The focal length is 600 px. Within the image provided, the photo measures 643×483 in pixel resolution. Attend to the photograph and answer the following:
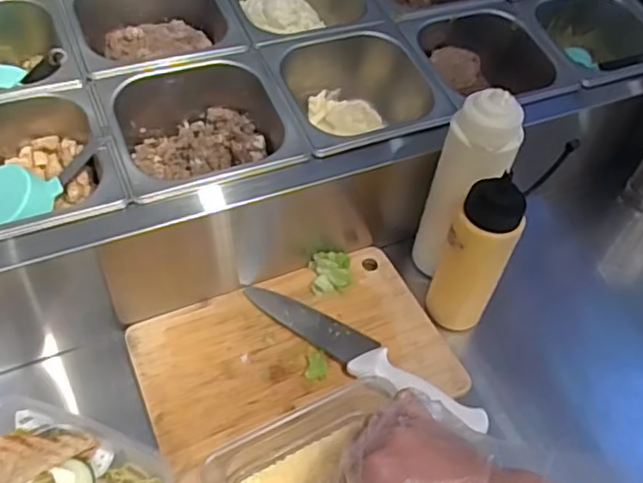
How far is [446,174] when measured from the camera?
61.0cm

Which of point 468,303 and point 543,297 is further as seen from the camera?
point 543,297

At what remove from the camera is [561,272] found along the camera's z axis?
6.591ft

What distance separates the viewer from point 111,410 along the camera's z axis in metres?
0.647

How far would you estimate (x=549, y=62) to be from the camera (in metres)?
0.724

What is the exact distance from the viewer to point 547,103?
0.718 metres

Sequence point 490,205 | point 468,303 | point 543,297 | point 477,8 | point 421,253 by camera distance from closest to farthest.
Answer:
point 490,205 < point 468,303 < point 421,253 < point 477,8 < point 543,297

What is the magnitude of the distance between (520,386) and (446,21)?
6.298 feet

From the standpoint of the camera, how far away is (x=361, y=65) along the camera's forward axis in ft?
2.374

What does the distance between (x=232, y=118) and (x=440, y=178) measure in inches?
9.49

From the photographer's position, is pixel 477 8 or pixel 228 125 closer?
pixel 228 125

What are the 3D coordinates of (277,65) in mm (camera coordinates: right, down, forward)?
(-47, -188, 647)

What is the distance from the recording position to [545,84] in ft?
2.395

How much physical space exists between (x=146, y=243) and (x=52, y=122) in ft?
0.518

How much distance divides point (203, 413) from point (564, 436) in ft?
6.664

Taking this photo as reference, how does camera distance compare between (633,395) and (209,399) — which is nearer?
(209,399)

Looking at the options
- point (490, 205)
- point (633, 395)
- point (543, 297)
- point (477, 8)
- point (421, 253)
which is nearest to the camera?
point (490, 205)

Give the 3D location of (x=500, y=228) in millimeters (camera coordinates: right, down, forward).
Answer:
(164, -12, 553)

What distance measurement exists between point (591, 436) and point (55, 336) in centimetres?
200.2

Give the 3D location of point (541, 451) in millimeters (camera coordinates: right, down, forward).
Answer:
(840, 801, 2306)

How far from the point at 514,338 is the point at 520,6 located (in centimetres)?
176.3

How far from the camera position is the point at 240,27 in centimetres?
68.2

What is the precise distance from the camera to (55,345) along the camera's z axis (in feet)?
2.085
